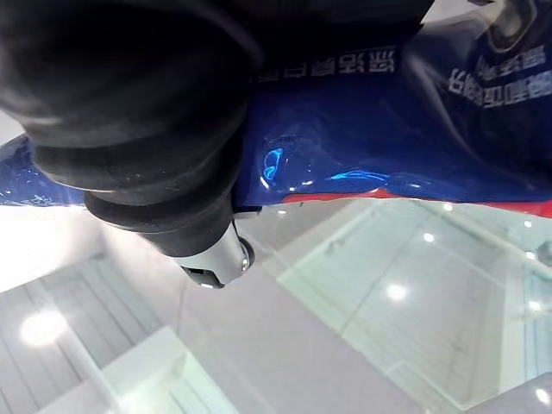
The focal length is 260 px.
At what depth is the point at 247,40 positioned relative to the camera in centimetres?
6.7

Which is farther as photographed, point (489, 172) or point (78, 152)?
point (78, 152)

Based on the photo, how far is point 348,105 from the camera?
0.074 m

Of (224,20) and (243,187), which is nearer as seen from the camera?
(224,20)

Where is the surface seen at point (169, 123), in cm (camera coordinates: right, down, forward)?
(-2.6, -2.4, 6.6)

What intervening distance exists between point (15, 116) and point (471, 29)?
14.2cm

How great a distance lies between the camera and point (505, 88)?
0.068 metres

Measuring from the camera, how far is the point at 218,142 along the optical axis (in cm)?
7.0

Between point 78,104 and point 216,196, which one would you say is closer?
point 78,104

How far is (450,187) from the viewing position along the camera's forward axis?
6.9 centimetres

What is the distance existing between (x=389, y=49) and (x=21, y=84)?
97 mm

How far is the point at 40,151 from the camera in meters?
0.087

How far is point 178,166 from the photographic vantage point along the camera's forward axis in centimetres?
7.2

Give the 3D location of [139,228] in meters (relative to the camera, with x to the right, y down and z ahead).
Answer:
(-0.060, 0.005, 0.118)

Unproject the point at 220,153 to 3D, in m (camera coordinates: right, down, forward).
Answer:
(-0.015, -0.019, 0.079)

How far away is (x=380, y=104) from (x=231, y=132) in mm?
43

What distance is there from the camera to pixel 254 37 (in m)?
0.068

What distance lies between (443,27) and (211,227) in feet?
0.332

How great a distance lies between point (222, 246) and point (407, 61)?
0.394 feet

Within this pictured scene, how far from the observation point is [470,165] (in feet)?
0.220

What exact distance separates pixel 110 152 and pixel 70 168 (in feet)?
0.096
